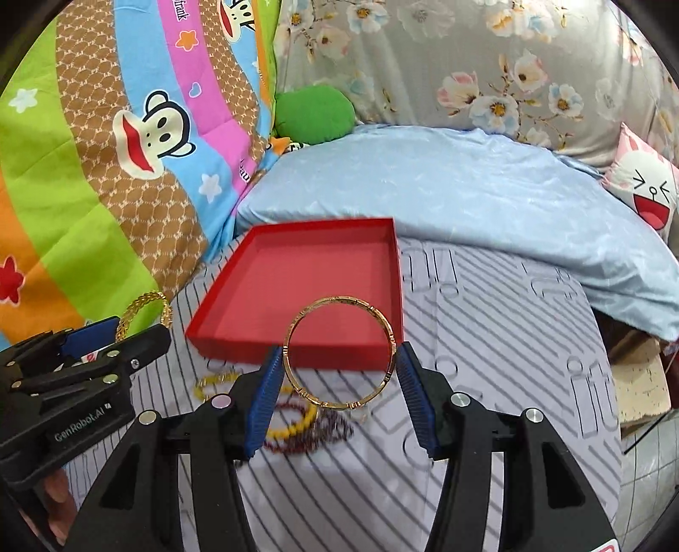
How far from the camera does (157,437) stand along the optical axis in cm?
5.1

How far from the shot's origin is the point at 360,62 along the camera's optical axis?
31.09 inches

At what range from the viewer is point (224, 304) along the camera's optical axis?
1.141 ft

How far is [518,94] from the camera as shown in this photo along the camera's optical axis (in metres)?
0.651

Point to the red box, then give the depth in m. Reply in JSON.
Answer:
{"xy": [310, 272], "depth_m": 0.393}

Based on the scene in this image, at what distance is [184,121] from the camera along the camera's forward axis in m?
0.410

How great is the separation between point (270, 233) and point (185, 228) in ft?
0.525

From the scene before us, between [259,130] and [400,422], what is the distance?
77.2 centimetres

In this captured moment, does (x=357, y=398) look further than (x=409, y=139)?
No

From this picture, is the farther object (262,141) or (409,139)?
(409,139)

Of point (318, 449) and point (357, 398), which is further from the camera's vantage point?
point (357, 398)

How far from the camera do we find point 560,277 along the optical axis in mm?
322

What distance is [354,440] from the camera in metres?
0.210

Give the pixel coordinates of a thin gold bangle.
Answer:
(306, 312)

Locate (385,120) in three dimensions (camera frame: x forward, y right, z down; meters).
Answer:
(0.982, 0.197, -0.727)

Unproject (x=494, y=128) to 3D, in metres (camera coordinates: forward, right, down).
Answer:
(0.828, 0.651, -0.665)

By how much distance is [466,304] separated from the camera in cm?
31.1

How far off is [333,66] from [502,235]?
1.020 metres

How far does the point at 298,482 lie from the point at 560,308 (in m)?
0.391
